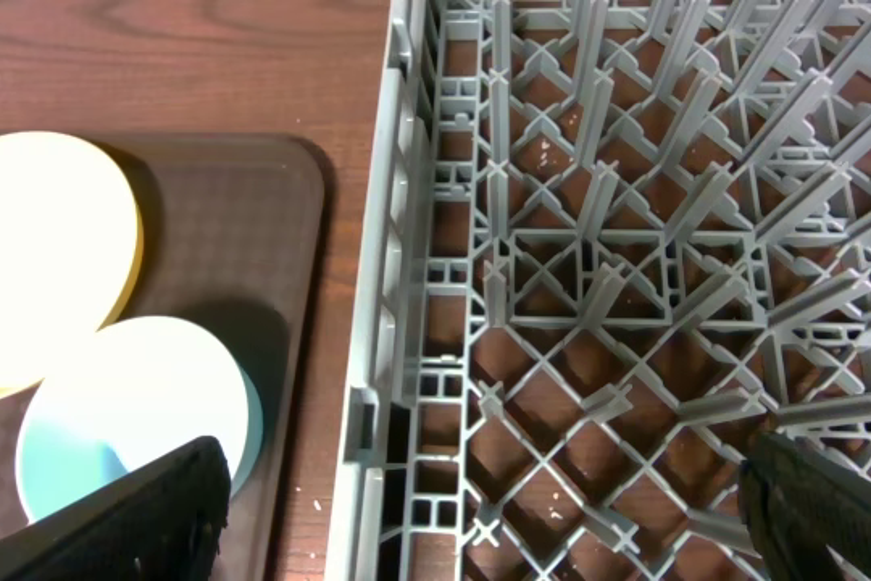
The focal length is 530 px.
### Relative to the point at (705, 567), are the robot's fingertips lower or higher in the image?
higher

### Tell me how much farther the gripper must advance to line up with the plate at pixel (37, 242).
0.26 metres

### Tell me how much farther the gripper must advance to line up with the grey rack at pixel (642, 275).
0.20 metres

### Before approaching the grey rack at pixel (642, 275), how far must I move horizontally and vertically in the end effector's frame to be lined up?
right: 0.09 metres; down: 0.05 metres

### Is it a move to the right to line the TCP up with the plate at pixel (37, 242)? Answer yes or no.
no

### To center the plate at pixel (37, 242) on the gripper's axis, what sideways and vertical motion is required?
left: 0.30 metres; down: 0.05 metres

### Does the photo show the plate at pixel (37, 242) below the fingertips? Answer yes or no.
no

